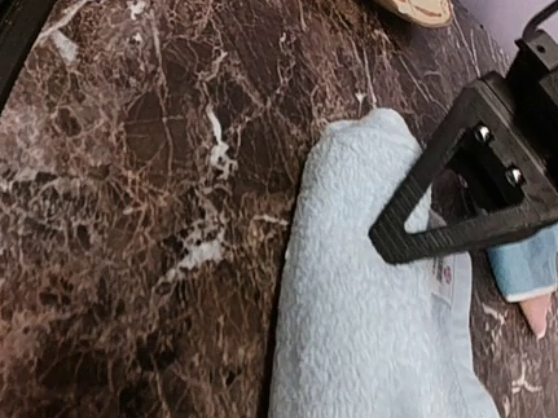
1. Which has more distance from the camera: the surface at (48, 335) or the surface at (277, 109)?
The surface at (277, 109)
2. Would you say the surface at (461, 282) or the surface at (389, 36) is farther from the camera?
The surface at (389, 36)
3. For my depth test, please say which of the surface at (535, 364) and the surface at (60, 51) is the farther object.
The surface at (535, 364)
4. Compute the depth of the surface at (269, 51) in camera coordinates. Report lengths in millimetres.
Approximately 220 mm
5. What's the straight distance from the surface at (535, 364) over to the surface at (461, 282)? Report lengths in millimetres.
Approximately 168 mm
